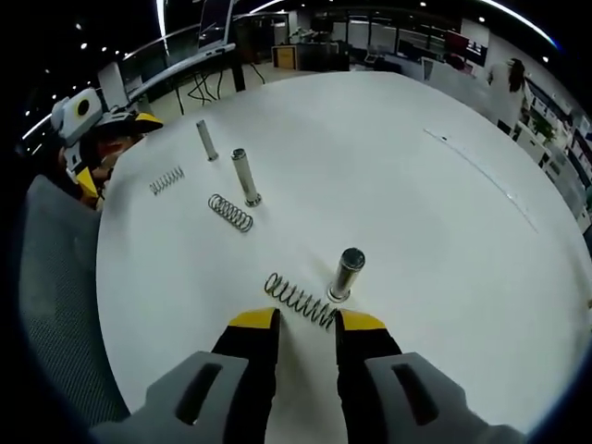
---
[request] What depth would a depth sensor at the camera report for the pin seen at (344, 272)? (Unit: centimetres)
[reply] ~9.4 centimeters
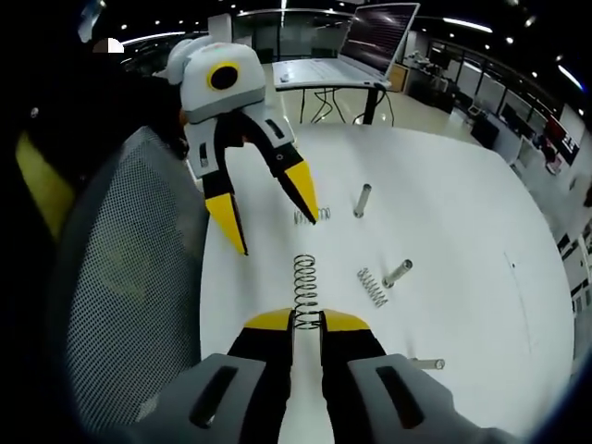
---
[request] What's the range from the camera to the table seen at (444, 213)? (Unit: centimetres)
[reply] ~30.7 centimeters
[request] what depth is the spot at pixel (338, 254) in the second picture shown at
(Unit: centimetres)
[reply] ~25.7 centimeters
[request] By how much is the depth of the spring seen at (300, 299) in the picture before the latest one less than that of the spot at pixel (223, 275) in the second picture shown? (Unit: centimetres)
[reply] 10.1 centimeters
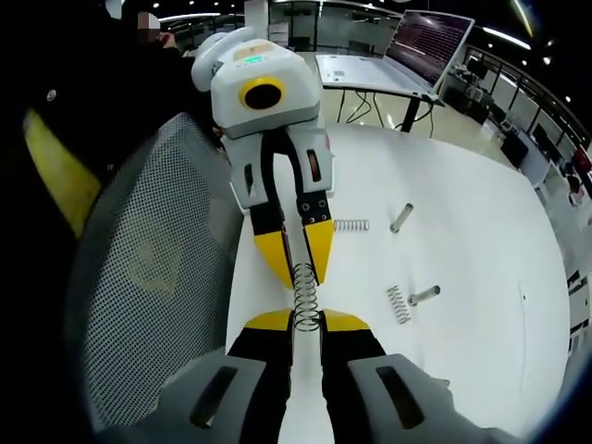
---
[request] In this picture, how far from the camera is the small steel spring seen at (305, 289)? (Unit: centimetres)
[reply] ~13.6 centimeters
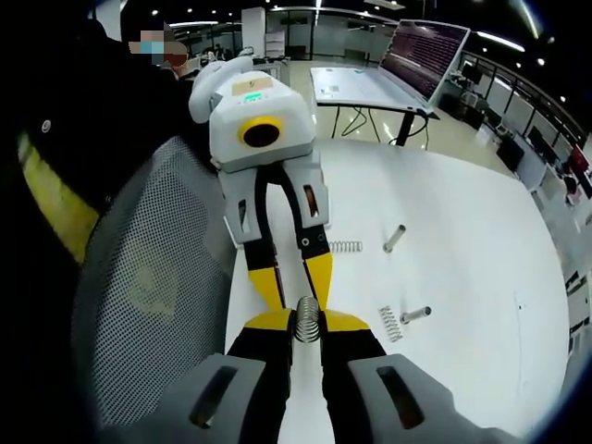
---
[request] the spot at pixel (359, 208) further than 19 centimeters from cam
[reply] yes
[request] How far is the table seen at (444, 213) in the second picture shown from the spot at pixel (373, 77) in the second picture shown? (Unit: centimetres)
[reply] ~35.0 centimeters
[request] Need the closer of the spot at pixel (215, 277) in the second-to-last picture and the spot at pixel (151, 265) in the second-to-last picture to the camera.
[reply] the spot at pixel (151, 265) in the second-to-last picture
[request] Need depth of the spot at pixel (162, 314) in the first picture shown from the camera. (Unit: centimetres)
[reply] ~12.4 centimeters
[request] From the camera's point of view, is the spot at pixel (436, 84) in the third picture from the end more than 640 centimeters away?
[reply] no
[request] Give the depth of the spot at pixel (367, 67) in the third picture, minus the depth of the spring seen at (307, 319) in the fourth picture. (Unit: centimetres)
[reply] 25.6 centimeters
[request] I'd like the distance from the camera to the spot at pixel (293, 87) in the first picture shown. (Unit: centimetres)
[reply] ~42.8 centimeters
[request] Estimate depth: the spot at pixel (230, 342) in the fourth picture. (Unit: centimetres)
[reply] ~21.0 centimeters
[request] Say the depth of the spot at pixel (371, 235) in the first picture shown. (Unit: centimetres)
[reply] ~16.2 centimeters
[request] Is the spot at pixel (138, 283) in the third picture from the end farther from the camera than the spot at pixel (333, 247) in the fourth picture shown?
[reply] no
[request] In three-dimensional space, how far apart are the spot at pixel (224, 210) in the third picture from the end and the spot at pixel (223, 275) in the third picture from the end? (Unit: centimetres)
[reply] ~13.2 centimeters
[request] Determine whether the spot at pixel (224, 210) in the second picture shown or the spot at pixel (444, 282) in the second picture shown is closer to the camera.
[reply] the spot at pixel (224, 210) in the second picture shown
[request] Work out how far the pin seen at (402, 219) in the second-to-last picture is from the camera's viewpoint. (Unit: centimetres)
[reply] ~25.3 centimeters
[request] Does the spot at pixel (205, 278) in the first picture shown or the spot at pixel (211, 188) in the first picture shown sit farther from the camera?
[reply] the spot at pixel (211, 188) in the first picture shown
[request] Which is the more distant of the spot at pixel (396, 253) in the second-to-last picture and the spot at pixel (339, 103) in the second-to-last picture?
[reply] the spot at pixel (339, 103) in the second-to-last picture
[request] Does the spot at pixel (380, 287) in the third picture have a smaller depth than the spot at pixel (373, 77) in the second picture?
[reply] yes
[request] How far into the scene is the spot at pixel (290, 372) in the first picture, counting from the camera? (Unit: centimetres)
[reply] ~10.4 centimeters
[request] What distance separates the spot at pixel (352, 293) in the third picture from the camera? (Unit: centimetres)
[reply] ~23.5 centimeters
